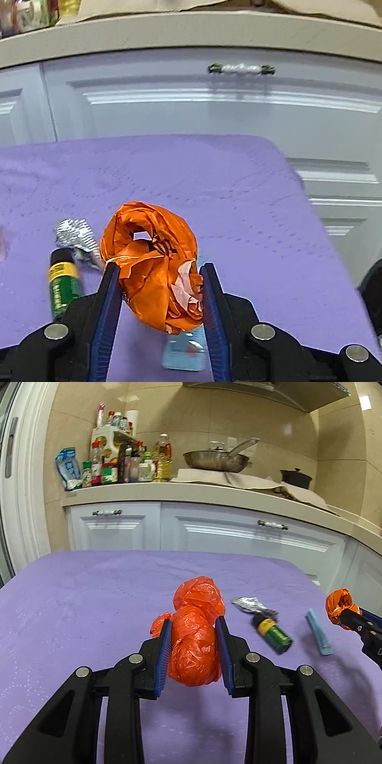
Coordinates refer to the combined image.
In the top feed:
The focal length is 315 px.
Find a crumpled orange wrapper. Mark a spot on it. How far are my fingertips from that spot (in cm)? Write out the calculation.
Where the fingertips would meet: pixel (164, 281), depth ≈ 12.9 cm
Crumpled orange wrapper: pixel (153, 269), depth ≈ 11.9 cm
Ahead = object depth - fingertip depth = 11.9 - 12.9 = -1.0 cm
Right of the fingertips ≈ -0.4 cm
Down from the fingertips ≈ -0.8 cm
Distance = √(ahead² + right² + down²) = √((-1.0)² + (-0.4)² + (-0.8)²) = 1.3 cm
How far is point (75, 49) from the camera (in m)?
0.53
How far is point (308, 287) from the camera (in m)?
0.20
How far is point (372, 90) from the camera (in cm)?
48.3
